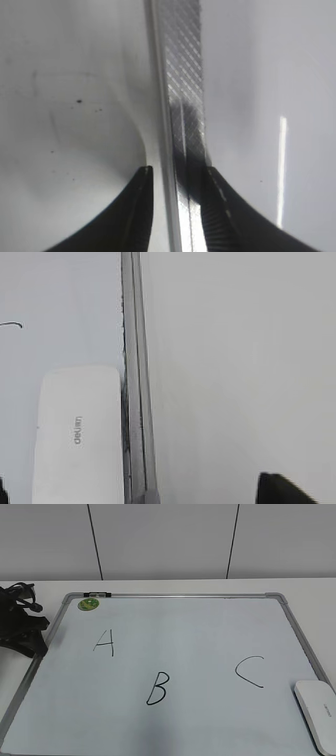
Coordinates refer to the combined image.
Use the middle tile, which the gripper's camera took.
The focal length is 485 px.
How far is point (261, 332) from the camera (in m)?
0.43
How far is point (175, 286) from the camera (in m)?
0.47
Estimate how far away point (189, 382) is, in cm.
40.2
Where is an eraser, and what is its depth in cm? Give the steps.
Location: (77, 445)
Endpoints: (34, 449), (123, 449)
Apparent size = 123 − 34 = 89 px
True size ≈ 6.1 cm
Depth = focal length × true size ÷ apparent size = 485 × 6.1 ÷ 89 = 33.2 cm
